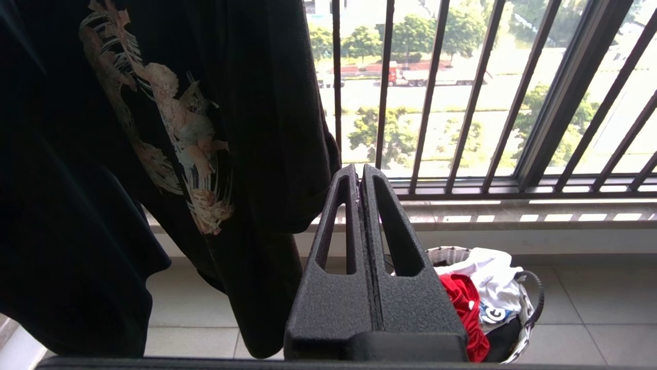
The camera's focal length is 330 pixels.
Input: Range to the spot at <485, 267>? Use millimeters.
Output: approx. 904 millimeters
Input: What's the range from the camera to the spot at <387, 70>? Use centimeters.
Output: approx. 87.0 centimeters
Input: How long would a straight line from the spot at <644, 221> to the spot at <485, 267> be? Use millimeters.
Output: approx. 660 millimeters
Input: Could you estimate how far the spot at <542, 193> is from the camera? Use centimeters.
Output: approx. 114.6 centimeters
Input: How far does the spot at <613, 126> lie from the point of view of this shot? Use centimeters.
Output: approx. 101.2 centimeters
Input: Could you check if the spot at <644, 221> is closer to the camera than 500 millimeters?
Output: no
